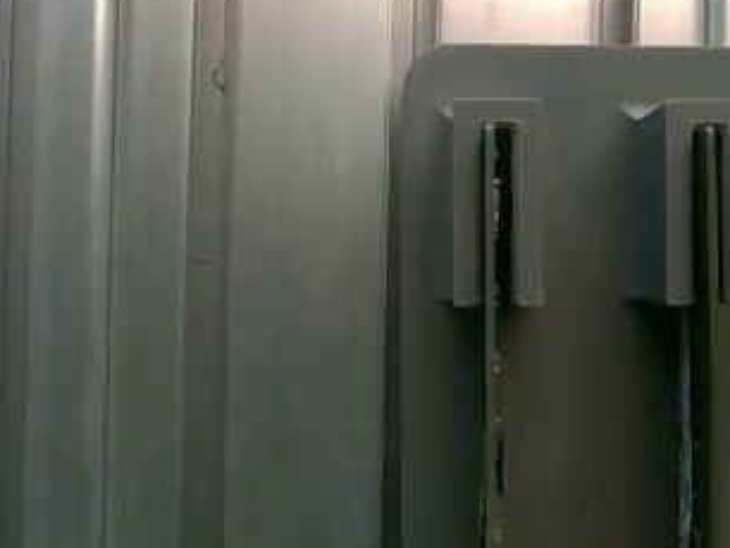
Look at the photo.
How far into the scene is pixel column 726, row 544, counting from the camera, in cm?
17.7 centimeters
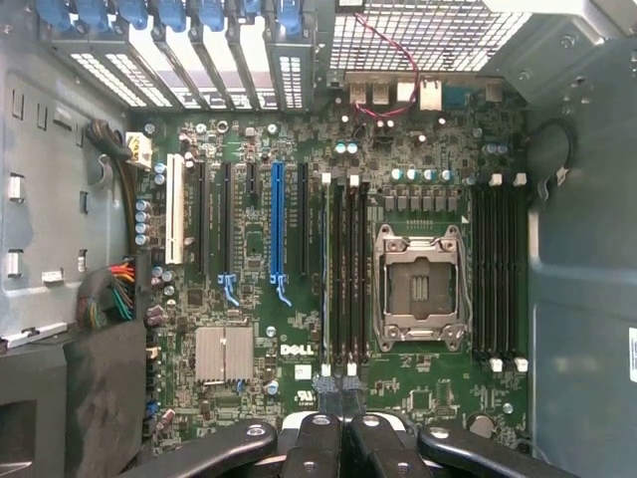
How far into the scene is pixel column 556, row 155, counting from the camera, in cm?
29.2 centimeters
